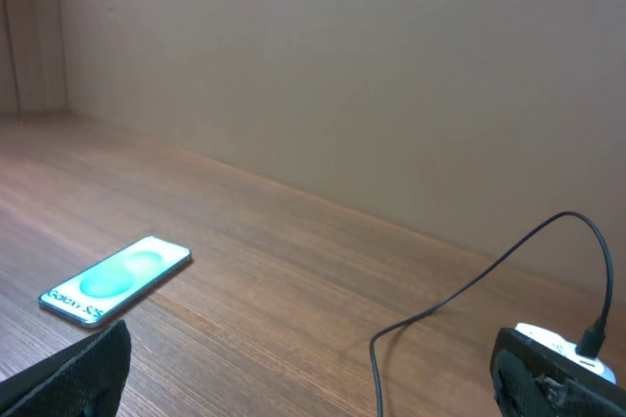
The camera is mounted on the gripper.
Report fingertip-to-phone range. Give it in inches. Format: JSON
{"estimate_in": 13.2}
